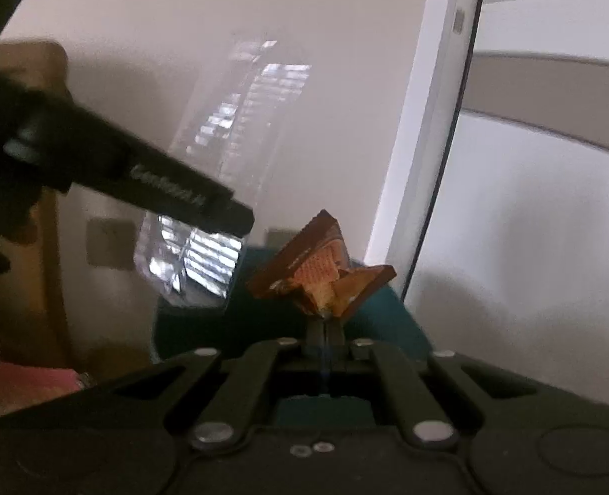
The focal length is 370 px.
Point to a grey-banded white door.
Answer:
[583, 148]

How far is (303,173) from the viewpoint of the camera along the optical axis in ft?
1.75

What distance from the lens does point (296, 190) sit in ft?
1.78

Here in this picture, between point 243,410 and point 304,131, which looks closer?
point 243,410

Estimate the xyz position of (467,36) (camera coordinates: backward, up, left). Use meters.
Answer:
(-0.460, 0.318, -0.242)

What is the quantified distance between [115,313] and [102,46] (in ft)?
1.29

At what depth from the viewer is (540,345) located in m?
0.31

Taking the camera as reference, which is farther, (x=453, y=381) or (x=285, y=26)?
(x=285, y=26)

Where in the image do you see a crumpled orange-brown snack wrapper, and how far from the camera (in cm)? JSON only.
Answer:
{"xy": [321, 270], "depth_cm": 13.5}

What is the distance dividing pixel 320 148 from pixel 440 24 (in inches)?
10.40

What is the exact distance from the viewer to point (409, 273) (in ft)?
1.89

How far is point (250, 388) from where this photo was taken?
7.3cm

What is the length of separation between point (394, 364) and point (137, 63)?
1.587 ft

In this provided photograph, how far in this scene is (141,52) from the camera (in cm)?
40.5

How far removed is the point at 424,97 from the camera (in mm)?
494

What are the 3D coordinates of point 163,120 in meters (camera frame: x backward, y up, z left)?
(-0.450, 0.166, 0.188)

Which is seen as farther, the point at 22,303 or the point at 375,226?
the point at 375,226

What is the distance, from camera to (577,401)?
0.06 m

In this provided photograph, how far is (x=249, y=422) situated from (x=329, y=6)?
0.54 meters
